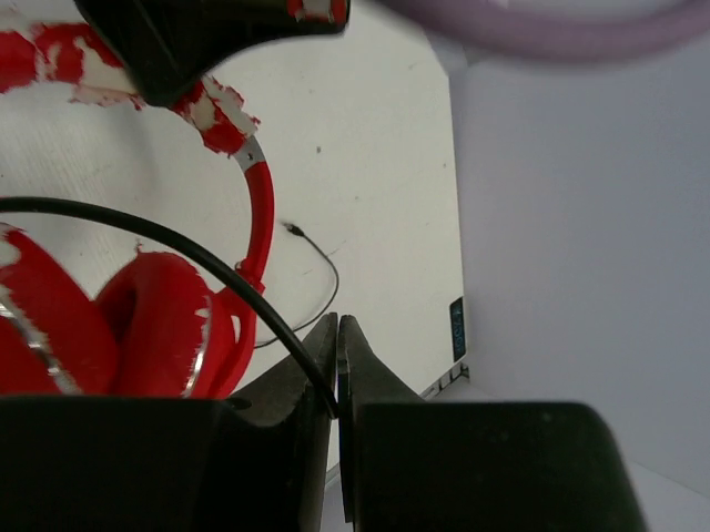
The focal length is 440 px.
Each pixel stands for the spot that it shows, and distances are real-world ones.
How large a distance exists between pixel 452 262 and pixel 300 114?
0.321m

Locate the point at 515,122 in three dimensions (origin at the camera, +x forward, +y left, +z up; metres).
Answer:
(0.509, -0.188, 0.177)

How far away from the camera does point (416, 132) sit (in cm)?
52.2

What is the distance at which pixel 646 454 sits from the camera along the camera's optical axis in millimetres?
553

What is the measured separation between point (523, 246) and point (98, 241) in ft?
1.570

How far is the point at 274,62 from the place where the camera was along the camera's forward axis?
386 mm

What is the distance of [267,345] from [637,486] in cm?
49.5

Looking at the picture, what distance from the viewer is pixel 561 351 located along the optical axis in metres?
0.587

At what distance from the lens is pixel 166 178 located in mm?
348

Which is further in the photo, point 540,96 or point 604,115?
point 540,96

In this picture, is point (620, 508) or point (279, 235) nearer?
point (620, 508)

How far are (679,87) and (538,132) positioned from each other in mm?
136

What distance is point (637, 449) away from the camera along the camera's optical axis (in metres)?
0.559

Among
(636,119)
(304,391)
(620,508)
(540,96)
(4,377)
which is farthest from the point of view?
(540,96)

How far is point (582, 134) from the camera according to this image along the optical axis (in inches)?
18.04

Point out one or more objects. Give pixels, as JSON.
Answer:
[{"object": "thin black cable", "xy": [166, 238]}]

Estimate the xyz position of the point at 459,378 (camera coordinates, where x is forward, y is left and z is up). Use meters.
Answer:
(0.753, -0.181, -0.184)

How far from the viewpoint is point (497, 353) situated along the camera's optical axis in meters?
0.673
